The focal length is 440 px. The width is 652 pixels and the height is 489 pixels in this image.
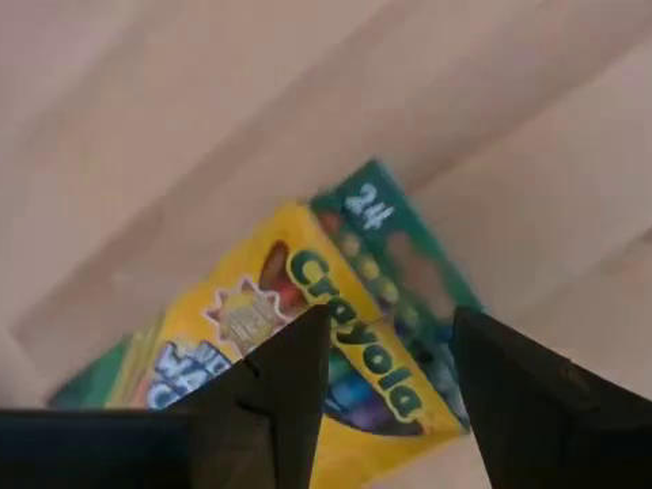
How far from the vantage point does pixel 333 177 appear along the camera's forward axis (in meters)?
0.134

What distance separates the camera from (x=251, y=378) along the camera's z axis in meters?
0.069

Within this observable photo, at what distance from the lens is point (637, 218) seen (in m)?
0.115

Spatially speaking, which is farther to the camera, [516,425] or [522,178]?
[522,178]

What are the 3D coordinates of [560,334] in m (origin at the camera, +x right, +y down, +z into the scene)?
(0.069, 0.026, 0.123)

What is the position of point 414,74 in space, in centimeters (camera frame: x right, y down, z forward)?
(2.6, -4.9, 12.5)

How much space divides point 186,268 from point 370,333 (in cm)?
7.0

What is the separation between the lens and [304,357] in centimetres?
7.8

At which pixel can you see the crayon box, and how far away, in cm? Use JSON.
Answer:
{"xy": [367, 356], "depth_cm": 11.0}

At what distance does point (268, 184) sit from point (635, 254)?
0.357 ft

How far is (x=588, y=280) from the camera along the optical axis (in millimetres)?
120

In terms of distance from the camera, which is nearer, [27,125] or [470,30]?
[470,30]

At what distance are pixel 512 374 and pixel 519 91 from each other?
0.271 ft

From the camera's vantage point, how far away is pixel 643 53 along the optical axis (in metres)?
0.111

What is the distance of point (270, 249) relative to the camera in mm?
113

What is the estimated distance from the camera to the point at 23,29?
153 mm

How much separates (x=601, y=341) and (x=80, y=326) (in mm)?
170

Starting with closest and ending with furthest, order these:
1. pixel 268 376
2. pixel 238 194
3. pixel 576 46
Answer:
1. pixel 268 376
2. pixel 576 46
3. pixel 238 194
